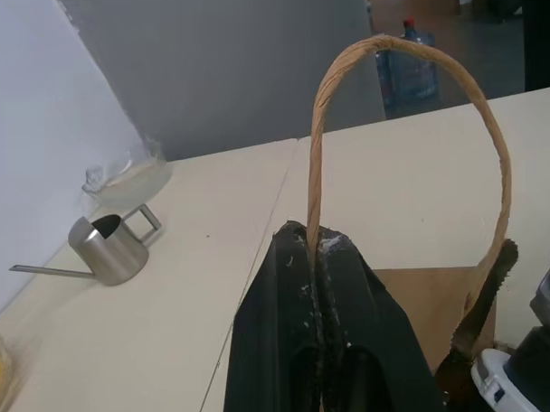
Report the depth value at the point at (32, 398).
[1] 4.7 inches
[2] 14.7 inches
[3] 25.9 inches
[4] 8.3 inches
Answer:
[2]
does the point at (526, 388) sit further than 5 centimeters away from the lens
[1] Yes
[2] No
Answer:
[1]
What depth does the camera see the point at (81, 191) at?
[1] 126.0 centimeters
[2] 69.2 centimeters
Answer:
[2]
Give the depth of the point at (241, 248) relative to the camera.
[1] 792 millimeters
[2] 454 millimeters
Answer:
[2]
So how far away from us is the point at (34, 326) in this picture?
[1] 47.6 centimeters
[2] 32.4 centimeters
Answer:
[1]
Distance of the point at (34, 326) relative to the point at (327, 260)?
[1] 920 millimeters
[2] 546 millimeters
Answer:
[2]
